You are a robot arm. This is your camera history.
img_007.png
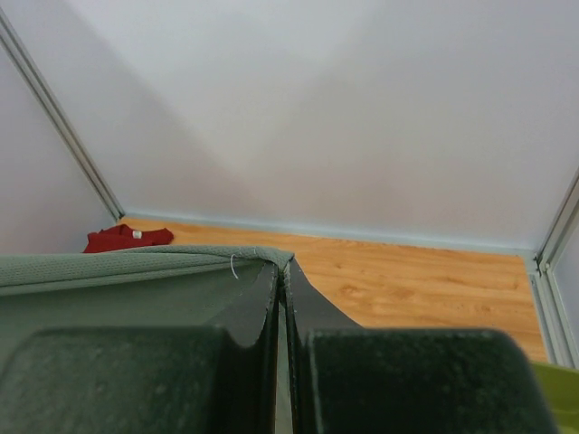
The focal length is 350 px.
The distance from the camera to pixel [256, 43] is 65.1 cm.
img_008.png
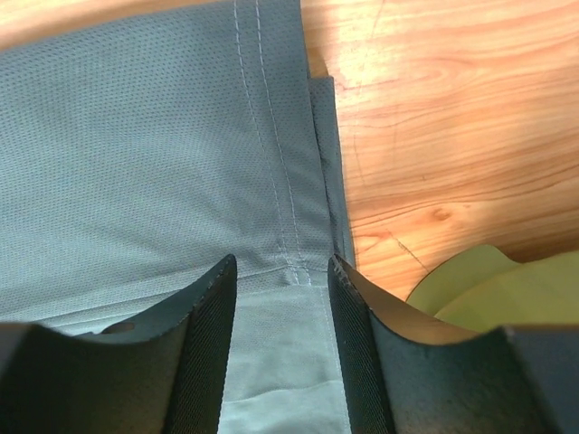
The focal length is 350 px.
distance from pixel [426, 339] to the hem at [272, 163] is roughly 9.7 cm
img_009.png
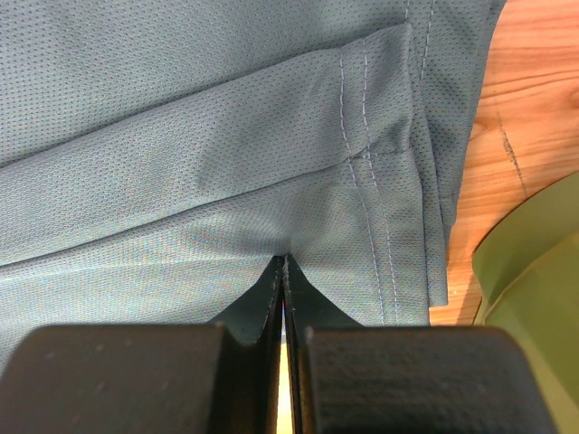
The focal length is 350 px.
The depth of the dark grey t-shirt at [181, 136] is 11.5 cm.
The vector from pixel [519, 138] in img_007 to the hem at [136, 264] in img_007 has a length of 69.1 cm.
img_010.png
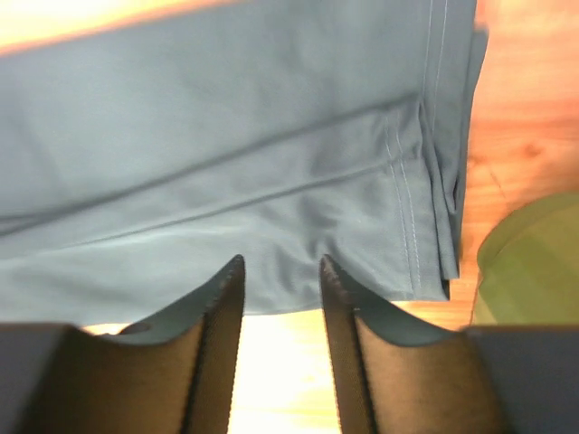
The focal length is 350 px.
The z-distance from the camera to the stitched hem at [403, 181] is 21.1 cm.
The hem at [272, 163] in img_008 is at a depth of 14.3 cm.
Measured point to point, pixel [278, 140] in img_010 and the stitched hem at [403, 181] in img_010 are 7.9 cm apart.
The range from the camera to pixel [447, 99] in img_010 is 18.8 cm.
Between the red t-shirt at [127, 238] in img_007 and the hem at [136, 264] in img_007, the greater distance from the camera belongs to the red t-shirt.
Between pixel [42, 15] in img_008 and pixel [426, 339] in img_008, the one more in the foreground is pixel [426, 339] in img_008.
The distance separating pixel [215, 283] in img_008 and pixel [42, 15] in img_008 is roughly 9.9 cm.
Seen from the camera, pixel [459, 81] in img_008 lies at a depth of 12.9 cm.
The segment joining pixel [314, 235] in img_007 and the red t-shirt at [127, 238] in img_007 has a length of 52.6 cm.
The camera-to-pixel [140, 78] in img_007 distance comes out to 77.4 cm.
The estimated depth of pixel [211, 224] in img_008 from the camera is 15.9 cm.
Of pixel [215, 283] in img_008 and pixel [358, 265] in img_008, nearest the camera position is pixel [215, 283] in img_008.
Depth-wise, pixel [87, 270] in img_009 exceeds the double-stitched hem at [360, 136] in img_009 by 3.1 cm.
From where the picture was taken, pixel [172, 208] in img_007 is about 105.5 cm away.
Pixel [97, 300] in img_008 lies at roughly 18.4 cm from the camera.
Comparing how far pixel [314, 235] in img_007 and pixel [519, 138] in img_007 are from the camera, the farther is pixel [314, 235] in img_007.
